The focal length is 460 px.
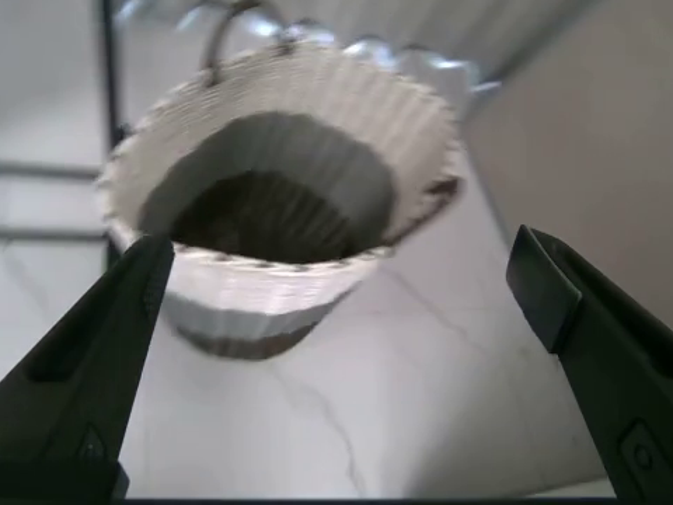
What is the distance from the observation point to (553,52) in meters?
1.202

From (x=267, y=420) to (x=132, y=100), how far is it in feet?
2.503

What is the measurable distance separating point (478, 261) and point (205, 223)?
71.6 cm

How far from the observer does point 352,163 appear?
0.853m

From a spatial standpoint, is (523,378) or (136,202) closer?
(136,202)

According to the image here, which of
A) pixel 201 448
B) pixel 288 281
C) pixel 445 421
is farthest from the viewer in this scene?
pixel 445 421

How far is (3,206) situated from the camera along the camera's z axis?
80.0 centimetres

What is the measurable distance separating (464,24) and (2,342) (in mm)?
1478

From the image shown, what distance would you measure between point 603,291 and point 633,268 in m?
1.040

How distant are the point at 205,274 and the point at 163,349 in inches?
16.33

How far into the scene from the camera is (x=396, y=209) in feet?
2.562

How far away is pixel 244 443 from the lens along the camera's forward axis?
2.635ft

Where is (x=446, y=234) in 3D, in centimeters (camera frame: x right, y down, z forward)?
(28.6, -4.7, 120.9)

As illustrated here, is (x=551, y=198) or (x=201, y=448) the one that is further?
(x=551, y=198)

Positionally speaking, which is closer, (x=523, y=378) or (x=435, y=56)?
(x=523, y=378)

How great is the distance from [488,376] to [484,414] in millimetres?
89

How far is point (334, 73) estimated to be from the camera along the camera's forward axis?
71.0 cm

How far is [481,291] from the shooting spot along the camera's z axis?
1.171 m

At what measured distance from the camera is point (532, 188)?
4.035 feet

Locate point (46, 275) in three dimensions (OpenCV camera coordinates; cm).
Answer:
(-52.6, 4.2, 78.5)

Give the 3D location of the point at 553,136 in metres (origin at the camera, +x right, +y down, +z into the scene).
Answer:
(0.553, -0.297, 1.189)

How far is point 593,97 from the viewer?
110.7 centimetres

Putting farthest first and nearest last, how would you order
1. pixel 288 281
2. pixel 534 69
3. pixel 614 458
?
pixel 534 69, pixel 288 281, pixel 614 458
